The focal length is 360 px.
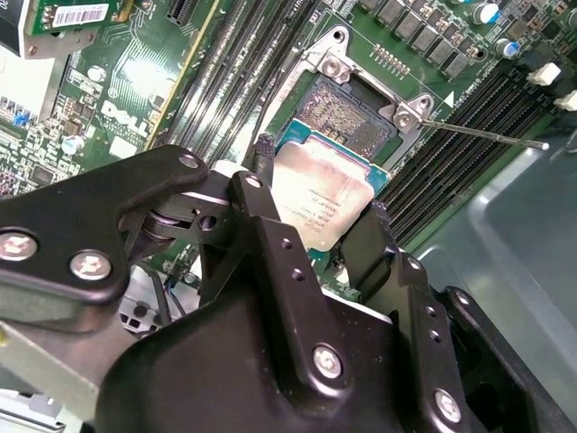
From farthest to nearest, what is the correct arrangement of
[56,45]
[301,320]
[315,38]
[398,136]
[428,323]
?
1. [398,136]
2. [315,38]
3. [56,45]
4. [428,323]
5. [301,320]

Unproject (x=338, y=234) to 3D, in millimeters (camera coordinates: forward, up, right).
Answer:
(155, -9, 22)

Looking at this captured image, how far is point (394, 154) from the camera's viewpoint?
198mm

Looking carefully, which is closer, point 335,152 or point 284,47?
point 335,152

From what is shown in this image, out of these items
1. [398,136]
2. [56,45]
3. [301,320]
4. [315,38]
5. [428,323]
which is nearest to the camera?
[301,320]

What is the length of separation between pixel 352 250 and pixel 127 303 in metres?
0.218

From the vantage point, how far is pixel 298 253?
0.085 meters

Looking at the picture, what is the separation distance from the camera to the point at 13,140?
20.4 centimetres

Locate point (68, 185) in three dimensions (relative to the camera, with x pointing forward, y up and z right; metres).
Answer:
(0.074, 0.006, -0.046)

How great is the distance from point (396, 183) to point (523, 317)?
0.092m

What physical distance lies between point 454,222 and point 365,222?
0.099m

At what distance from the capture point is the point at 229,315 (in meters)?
0.069

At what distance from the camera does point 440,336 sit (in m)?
0.085

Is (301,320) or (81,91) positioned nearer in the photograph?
(301,320)

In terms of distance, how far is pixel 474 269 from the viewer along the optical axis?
0.187m

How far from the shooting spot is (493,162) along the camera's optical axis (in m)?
0.196

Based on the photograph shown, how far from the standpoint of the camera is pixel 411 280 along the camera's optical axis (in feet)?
0.357

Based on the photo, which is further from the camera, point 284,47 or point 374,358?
point 284,47

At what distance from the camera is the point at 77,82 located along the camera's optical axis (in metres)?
0.185

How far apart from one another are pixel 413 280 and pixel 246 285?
0.186 ft

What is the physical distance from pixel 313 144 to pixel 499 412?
0.100 meters

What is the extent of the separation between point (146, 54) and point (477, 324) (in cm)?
18.3

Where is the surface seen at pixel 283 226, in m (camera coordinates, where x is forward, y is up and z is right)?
(0.091, -0.003, -0.001)
